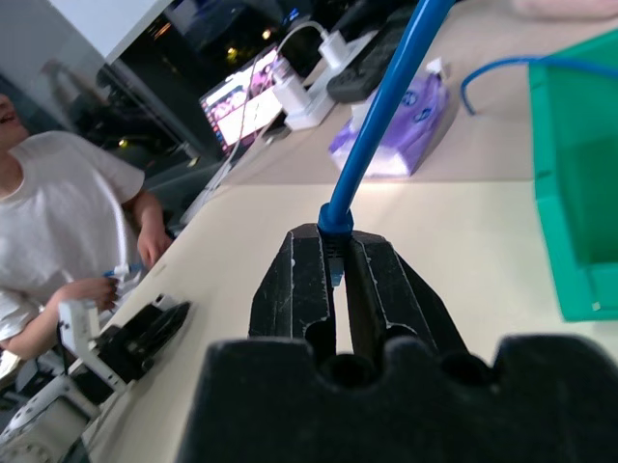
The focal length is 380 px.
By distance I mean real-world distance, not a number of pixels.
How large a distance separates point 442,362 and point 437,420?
0.052ft

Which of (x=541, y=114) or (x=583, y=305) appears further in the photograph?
(x=541, y=114)

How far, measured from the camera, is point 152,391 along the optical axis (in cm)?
42.9

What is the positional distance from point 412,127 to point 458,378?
0.360m

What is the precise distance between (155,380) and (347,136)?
0.352 m

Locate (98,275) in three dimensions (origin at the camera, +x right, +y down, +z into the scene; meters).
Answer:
(-0.514, 0.111, 0.951)

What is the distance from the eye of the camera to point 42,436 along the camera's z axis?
0.362 metres

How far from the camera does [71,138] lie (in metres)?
0.942

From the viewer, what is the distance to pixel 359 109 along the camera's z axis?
15.68 inches

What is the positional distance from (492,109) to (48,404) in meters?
0.542

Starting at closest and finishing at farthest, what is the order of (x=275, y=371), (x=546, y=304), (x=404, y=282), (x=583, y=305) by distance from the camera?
(x=275, y=371)
(x=404, y=282)
(x=583, y=305)
(x=546, y=304)

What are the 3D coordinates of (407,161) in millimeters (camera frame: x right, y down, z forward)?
(103, -69, 379)

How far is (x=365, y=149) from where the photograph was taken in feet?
0.276

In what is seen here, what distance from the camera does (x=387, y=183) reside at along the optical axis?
0.409 meters

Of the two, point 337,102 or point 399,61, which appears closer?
point 399,61

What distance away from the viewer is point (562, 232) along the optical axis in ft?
0.599

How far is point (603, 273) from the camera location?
175mm
